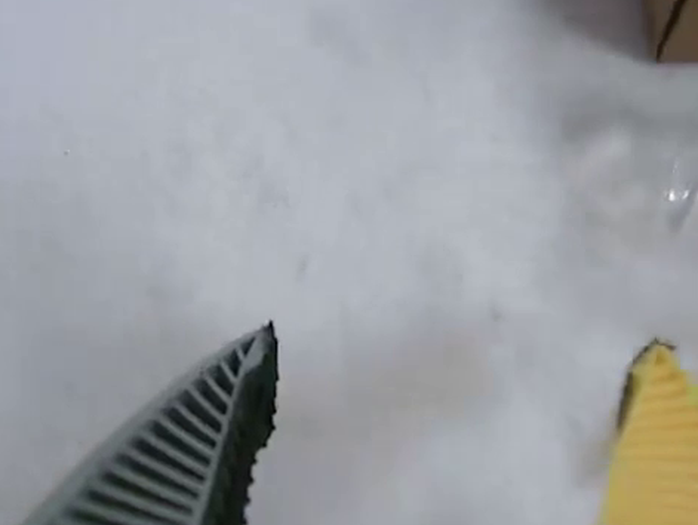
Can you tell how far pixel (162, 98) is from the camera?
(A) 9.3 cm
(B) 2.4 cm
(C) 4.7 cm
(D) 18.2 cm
(D) 18.2 cm
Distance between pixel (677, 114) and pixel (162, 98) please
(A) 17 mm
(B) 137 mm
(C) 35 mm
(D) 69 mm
(B) 137 mm
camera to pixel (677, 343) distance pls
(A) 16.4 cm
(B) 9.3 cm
(A) 16.4 cm
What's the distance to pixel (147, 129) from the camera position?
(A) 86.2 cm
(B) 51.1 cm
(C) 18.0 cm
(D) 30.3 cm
(C) 18.0 cm
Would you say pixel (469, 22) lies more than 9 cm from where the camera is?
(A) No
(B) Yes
(B) Yes
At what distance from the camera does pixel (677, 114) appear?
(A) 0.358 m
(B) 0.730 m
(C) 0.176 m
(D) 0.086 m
(C) 0.176 m
